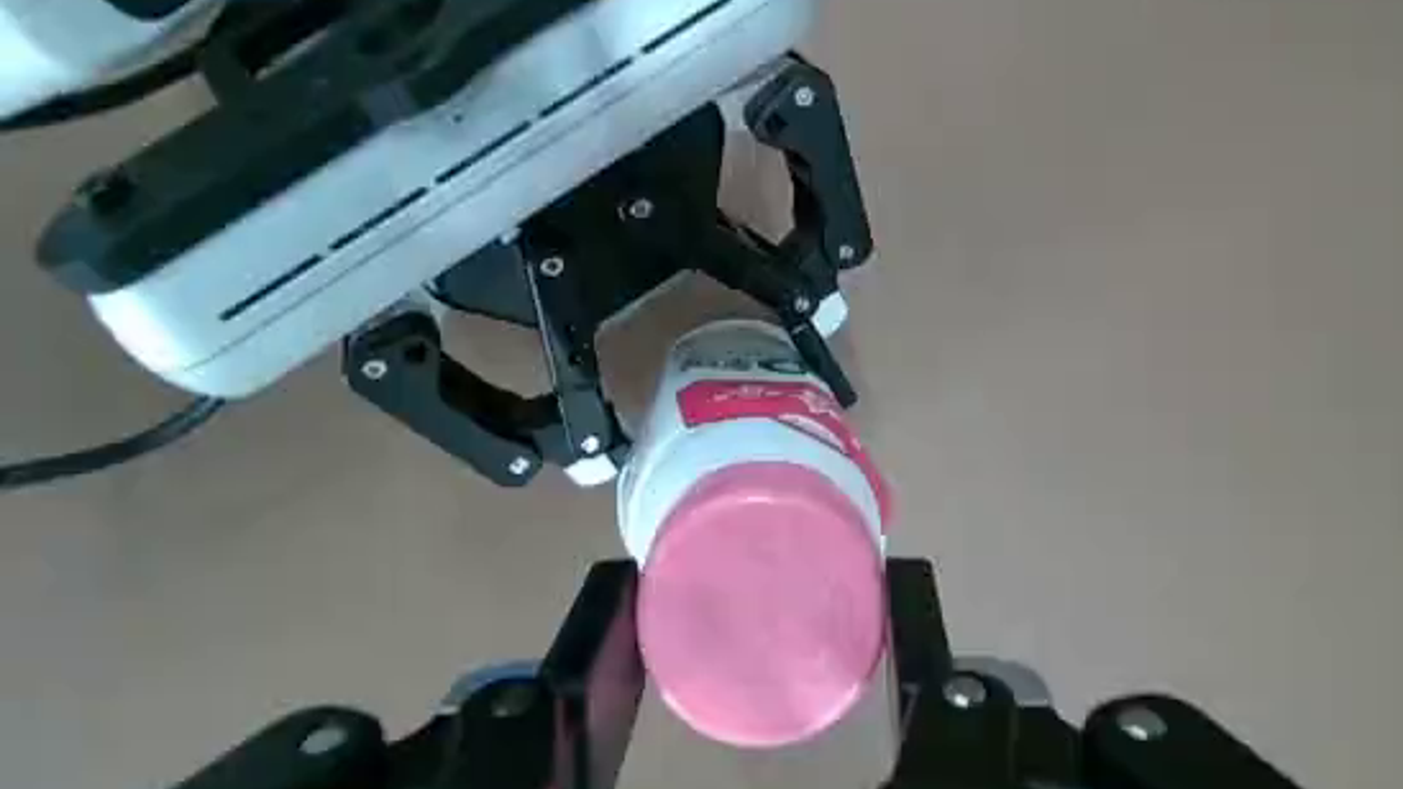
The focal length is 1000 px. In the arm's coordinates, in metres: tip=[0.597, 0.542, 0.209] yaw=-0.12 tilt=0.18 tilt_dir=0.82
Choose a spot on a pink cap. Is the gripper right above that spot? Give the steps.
Pink cap: at (759, 595)
Spot straight below the gripper: (768, 600)
Offset right in the image ≈ -0.001 m
Offset up in the image ≈ 0.004 m
Image right, in the arm's axes = (cos(yaw), sin(yaw)) = (cos(-0.12), sin(-0.12)) = (0.993, -0.120)
Image up, in the arm's axes = (-sin(yaw), cos(yaw)) = (0.120, 0.993)
Move = offset right × image right + offset up × image up = -0.001 × (0.993, -0.120) + 0.004 × (0.120, 0.993) = (-0.001, 0.004) m
Goal = tip + move = (0.597, 0.542) + (-0.001, 0.004) = (0.596, 0.546) m
Length of the move = √((-0.001)² + 0.004²) = 0.004 m
Lined up (within 0.02 m)? 0.004 < 0.02, so yes
